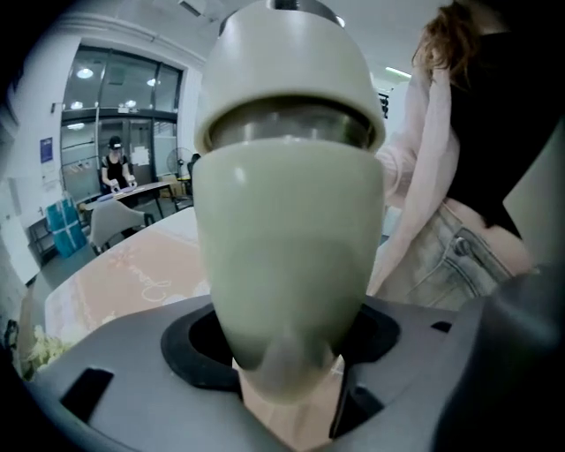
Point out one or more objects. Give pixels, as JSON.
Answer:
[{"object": "pale green bottle", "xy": [287, 264]}, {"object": "cream domed lid", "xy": [287, 75]}]

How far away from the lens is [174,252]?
299mm

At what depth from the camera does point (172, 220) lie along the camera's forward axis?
457mm

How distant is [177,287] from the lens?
0.21 m

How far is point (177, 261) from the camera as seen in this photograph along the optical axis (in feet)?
0.90

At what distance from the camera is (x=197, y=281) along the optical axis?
23.7cm

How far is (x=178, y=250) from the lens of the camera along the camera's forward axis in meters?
0.31
